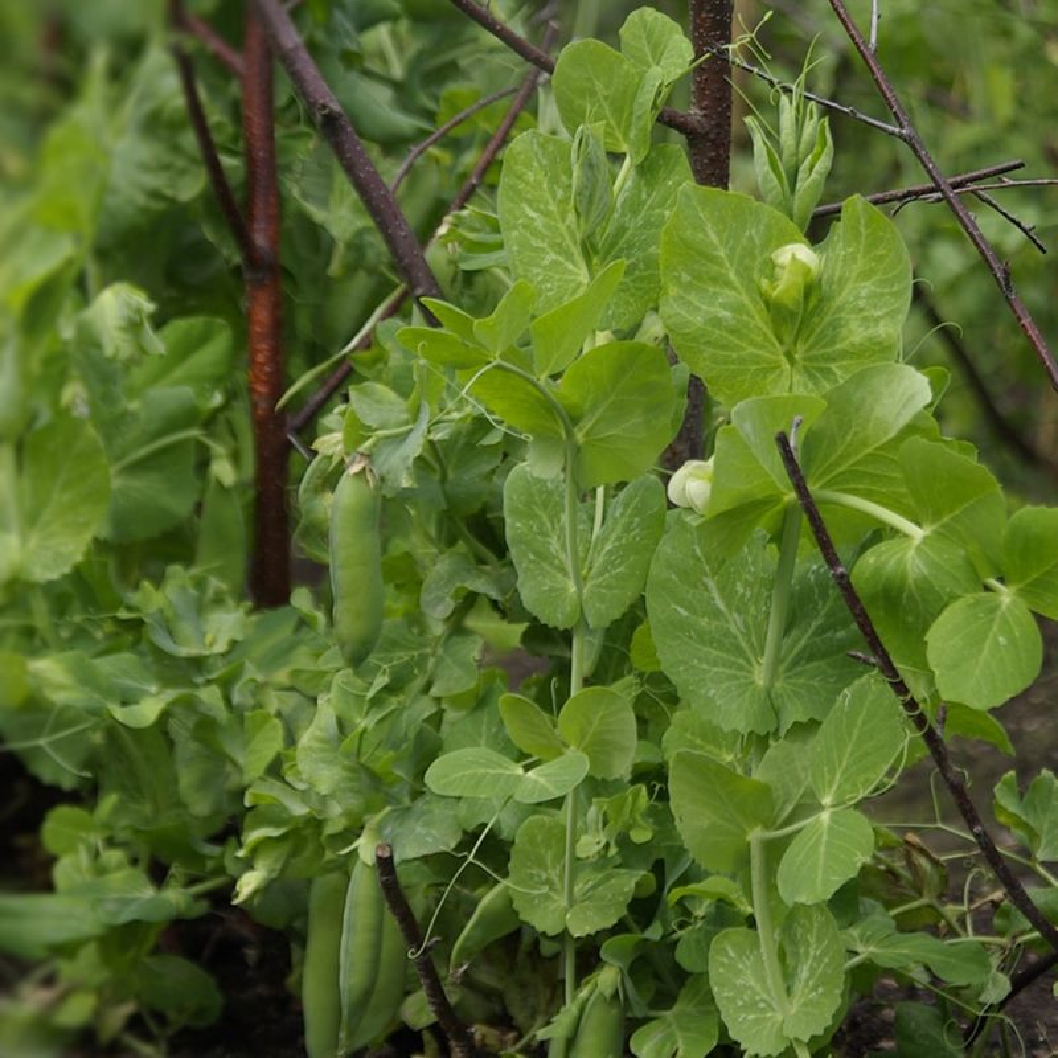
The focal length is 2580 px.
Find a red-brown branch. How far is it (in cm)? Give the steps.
Position in the image: (263, 318)
Edge pixels: (253, 11), (274, 603)
Size in pixels = √((274 − 253)² + (603 − 11)²) = 592 px
Actual size ≈ 25.7 cm
Distance from the camera = focal length × actual size ÷ size in pixels = 2580 × 25.7 ÷ 592 = 112.0 cm
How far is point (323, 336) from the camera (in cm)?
119.3
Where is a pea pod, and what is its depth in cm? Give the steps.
Position in the image: (357, 562)
Edge pixels: (355, 665), (357, 459)
Size in pixels = √((357 − 355)² + (665 − 459)²) = 206 px
Actual size ≈ 7.2 cm
Distance from the camera = focal length × actual size ÷ size in pixels = 2580 × 7.2 ÷ 206 = 90.2 cm
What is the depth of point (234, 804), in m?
1.01
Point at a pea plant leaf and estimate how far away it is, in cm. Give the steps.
Position in the image: (737, 631)
Edge pixels: (655, 557), (829, 705)
Size in pixels = √((829 − 655)² + (705 − 557)²) = 228 px
Actual size ≈ 7.9 cm
Distance from the camera = focal length × actual size ÷ size in pixels = 2580 × 7.9 ÷ 228 = 89.4 cm
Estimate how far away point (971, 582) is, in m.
0.83
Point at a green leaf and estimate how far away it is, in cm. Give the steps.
Position in the image: (741, 307)
Edge pixels: (664, 281), (905, 312)
Size in pixels = √((905 − 664)² + (312 − 281)²) = 243 px
Actual size ≈ 8.0 cm
Distance from the camera = focal length × actual size ÷ size in pixels = 2580 × 8.0 ÷ 243 = 84.9 cm
